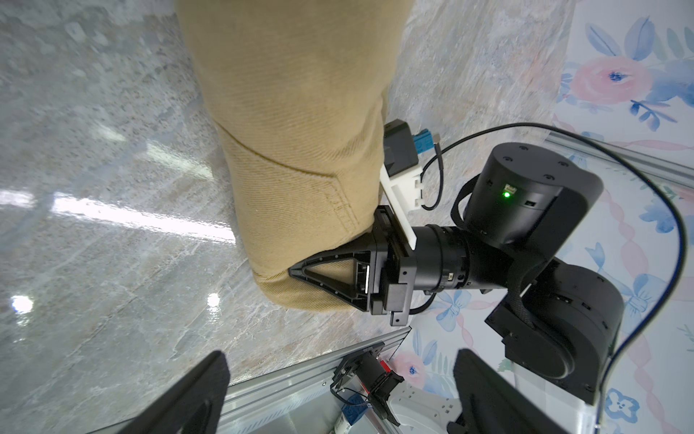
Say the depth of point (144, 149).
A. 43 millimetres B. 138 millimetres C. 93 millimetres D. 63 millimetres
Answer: B. 138 millimetres
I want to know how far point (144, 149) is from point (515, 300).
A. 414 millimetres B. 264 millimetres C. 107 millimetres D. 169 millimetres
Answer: B. 264 millimetres
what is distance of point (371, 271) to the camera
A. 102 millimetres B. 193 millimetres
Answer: B. 193 millimetres
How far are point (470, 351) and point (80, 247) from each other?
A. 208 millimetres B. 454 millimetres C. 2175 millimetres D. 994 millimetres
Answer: A. 208 millimetres
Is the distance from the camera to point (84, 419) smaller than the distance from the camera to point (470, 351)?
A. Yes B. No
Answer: B. No
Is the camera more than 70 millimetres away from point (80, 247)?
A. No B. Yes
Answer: B. Yes
